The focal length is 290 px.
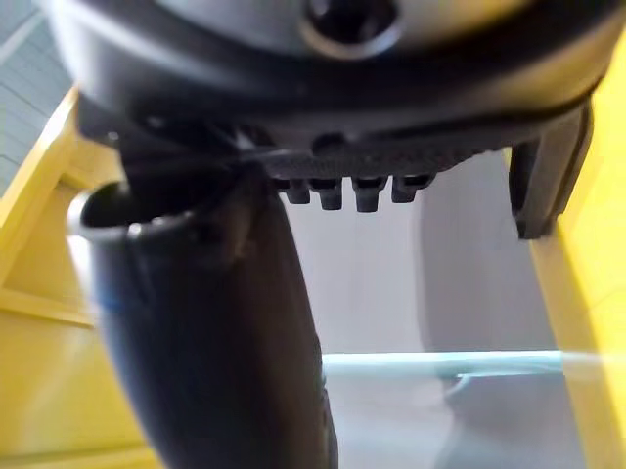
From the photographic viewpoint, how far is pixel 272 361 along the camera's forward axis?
0.07m

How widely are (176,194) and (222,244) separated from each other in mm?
16

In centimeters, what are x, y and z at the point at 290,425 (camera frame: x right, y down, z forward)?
(-0.8, 4.7, 7.5)

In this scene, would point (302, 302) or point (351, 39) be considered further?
point (302, 302)

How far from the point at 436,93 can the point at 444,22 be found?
1.0 centimetres

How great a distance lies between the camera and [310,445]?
0.08 m

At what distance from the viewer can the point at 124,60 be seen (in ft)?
0.16

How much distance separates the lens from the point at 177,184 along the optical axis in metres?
0.06

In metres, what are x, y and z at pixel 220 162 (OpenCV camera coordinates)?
(-0.020, -0.016, 0.061)

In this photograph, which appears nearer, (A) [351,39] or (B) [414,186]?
(A) [351,39]

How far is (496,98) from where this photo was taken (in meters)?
0.05

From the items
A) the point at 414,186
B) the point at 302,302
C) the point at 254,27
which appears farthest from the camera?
the point at 414,186

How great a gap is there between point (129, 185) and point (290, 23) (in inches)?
1.76

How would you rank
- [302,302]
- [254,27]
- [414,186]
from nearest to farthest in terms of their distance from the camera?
[254,27] → [302,302] → [414,186]

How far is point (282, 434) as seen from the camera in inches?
2.90

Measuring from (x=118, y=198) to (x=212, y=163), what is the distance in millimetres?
22

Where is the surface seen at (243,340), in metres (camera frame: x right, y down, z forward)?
(-0.016, 0.021, 0.061)

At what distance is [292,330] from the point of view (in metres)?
0.07

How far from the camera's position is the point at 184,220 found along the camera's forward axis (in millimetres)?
52

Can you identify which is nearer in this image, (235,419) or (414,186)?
(235,419)

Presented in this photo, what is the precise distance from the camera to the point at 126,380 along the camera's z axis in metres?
0.06

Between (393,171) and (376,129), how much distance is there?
2.2 centimetres

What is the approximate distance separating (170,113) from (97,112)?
1.5 cm
